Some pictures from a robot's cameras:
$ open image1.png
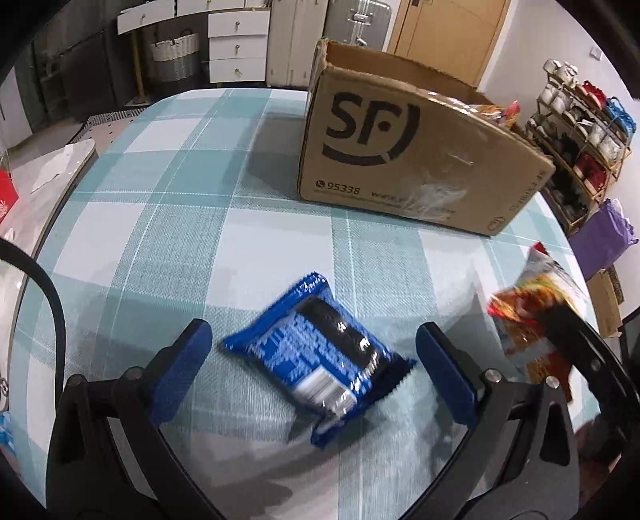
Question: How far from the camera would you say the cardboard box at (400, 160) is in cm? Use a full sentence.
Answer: The distance between the camera and the cardboard box at (400, 160) comes out to 16.7 centimeters.

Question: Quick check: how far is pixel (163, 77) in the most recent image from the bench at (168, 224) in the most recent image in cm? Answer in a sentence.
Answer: The segment joining pixel (163, 77) in the most recent image and the bench at (168, 224) in the most recent image has a length of 201.4 centimeters.

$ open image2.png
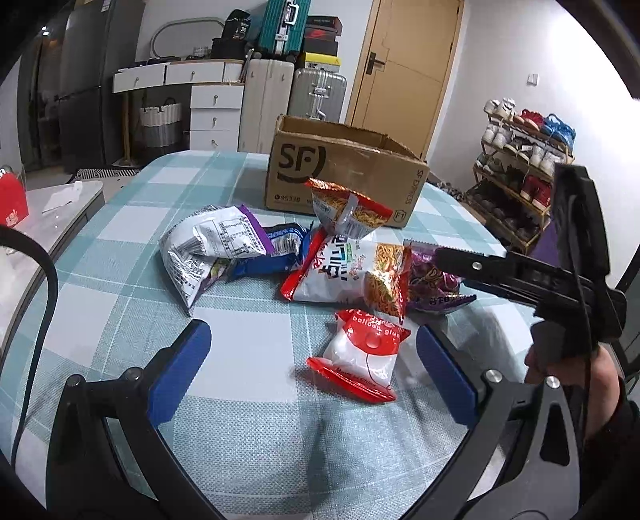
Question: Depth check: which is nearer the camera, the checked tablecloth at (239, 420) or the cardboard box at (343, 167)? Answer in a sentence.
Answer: Of the cardboard box at (343, 167) and the checked tablecloth at (239, 420), the one nearer the lens is the checked tablecloth.

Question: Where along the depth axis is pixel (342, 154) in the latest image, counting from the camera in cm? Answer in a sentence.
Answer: Pixel (342, 154) in the latest image lies at roughly 30.3 centimeters from the camera.

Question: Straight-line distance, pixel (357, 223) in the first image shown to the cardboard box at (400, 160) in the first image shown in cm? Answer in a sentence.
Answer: distance from pixel (357, 223) in the first image shown to the cardboard box at (400, 160) in the first image shown is roughly 6.7 centimeters

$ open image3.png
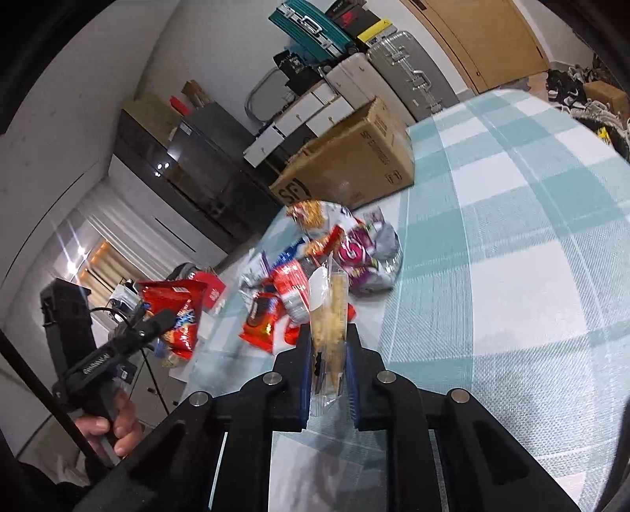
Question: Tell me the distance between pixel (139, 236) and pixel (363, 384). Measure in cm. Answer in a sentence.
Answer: Measured in 3D, the distance from pixel (139, 236) to pixel (363, 384) is 449.2 centimeters.

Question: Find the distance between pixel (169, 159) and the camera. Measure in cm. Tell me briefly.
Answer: The distance from the camera to pixel (169, 159) is 238.5 centimeters.

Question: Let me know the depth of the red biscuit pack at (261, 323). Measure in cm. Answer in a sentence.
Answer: The z-distance from the camera to the red biscuit pack at (261, 323) is 33.0 centimeters.

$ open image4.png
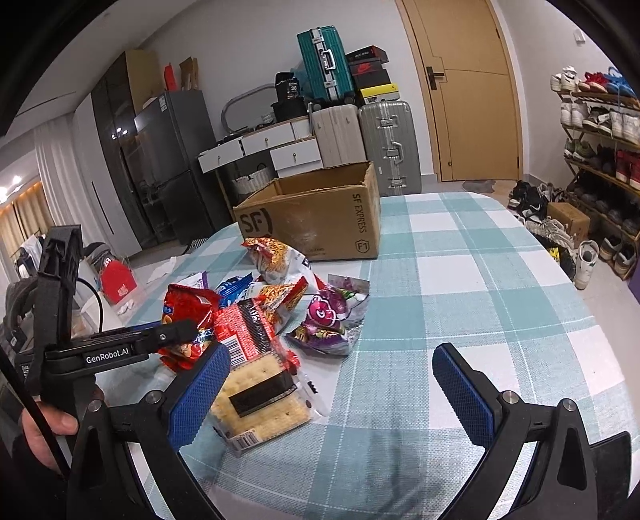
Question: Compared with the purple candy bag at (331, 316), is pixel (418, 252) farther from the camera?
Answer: Yep

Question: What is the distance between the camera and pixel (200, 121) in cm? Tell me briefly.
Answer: Looking through the camera, pixel (200, 121) is about 196.9 centimeters away.

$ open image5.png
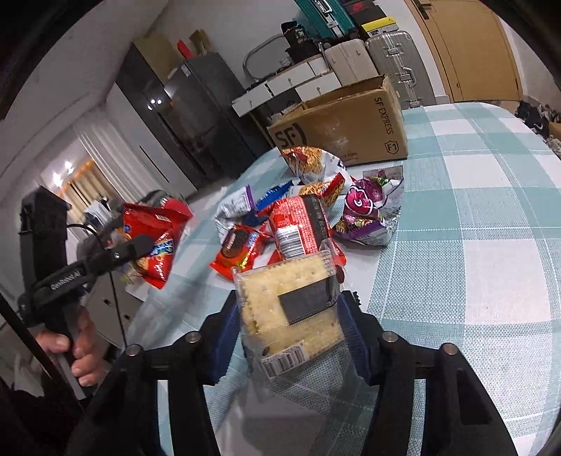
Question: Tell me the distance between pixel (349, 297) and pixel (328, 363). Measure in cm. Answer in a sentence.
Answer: Taking depth into account, pixel (349, 297) and pixel (328, 363) are 9.1 centimeters apart.

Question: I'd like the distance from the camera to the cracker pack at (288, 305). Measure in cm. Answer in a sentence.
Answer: In this image, the depth of the cracker pack at (288, 305) is roughly 12.6 centimeters.

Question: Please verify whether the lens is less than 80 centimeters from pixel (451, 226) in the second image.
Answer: Yep

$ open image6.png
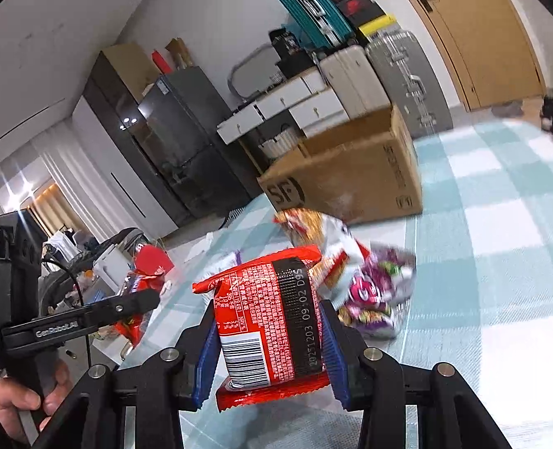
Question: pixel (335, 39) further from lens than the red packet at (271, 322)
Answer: Yep

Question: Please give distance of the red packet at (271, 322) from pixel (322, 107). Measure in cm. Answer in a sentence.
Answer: The direct distance between the red packet at (271, 322) and pixel (322, 107) works out to 202.1 centimeters.

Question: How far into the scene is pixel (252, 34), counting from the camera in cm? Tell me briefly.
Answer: The camera is separated from pixel (252, 34) by 200.5 centimeters.

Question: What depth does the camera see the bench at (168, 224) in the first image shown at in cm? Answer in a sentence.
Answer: The distance between the camera and the bench at (168, 224) in the first image shown comes out to 17.8 centimeters.

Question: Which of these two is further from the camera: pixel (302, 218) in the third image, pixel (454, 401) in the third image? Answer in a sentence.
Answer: Of pixel (302, 218) in the third image and pixel (454, 401) in the third image, the camera is farther from pixel (302, 218) in the third image.

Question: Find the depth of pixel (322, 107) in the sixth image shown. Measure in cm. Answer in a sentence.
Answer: Pixel (322, 107) in the sixth image shown is at a depth of 183.1 centimeters.

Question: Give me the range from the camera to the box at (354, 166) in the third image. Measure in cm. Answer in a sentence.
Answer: In camera coordinates, the box at (354, 166) in the third image has a depth of 34.1 centimeters.

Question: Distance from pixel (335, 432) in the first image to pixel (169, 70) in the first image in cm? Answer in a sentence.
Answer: Measured in 3D, the distance from pixel (169, 70) in the first image to pixel (335, 432) in the first image is 214.7 centimeters.

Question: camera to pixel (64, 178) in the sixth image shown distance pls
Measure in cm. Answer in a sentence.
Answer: The camera is separated from pixel (64, 178) in the sixth image shown by 295.1 centimeters.

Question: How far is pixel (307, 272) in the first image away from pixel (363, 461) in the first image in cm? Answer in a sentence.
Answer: The Euclidean distance from pixel (307, 272) in the first image to pixel (363, 461) in the first image measures 13.5 centimeters.

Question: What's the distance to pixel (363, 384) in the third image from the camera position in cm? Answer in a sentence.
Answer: Seen from the camera, pixel (363, 384) in the third image lies at a depth of 7.8 centimeters.

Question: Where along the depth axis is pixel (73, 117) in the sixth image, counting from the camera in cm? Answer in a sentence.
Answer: Measured from the camera, pixel (73, 117) in the sixth image is 294.4 centimeters away.

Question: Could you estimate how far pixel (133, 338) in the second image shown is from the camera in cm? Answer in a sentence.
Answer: Seen from the camera, pixel (133, 338) in the second image shown lies at a depth of 16.2 centimeters.

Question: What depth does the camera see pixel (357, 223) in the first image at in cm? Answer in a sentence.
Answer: The estimated depth of pixel (357, 223) in the first image from the camera is 21.2 centimeters.

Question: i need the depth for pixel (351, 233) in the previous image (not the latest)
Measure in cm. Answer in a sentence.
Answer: Judging by eye, pixel (351, 233) in the previous image (not the latest) is 21.0 centimeters from the camera.

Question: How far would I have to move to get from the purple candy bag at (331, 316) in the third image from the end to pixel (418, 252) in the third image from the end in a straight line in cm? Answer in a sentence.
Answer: Measured point to point, the purple candy bag at (331, 316) in the third image from the end and pixel (418, 252) in the third image from the end are 20.9 centimeters apart.

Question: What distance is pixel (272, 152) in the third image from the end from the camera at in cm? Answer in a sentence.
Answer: The estimated depth of pixel (272, 152) in the third image from the end from the camera is 184.8 centimeters.

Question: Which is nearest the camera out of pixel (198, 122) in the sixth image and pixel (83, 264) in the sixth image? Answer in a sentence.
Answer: Weighing pixel (198, 122) in the sixth image against pixel (83, 264) in the sixth image for camera distance, the nearer is pixel (83, 264) in the sixth image.

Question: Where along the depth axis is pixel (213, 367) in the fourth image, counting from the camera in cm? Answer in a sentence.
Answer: Relative to the camera, pixel (213, 367) in the fourth image sits at a depth of 9.0 centimeters.

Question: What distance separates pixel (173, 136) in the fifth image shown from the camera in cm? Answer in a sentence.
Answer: From where the picture was taken, pixel (173, 136) in the fifth image shown is about 264.4 centimeters away.

